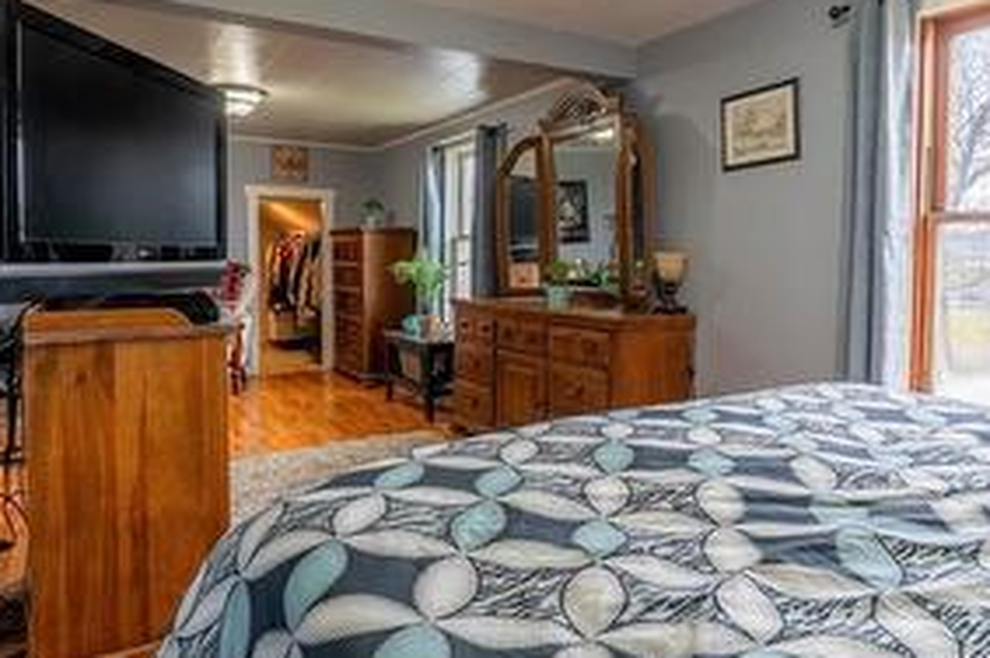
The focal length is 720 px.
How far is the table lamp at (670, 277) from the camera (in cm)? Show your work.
Endpoints: (670, 250), (670, 312)
Real size ~ 32.1 cm
Size in pixels = 312 - 250 = 62 px
Depth = focal length * real size / size in pixels = 720 * 32.1 / 62 = 372.8 cm
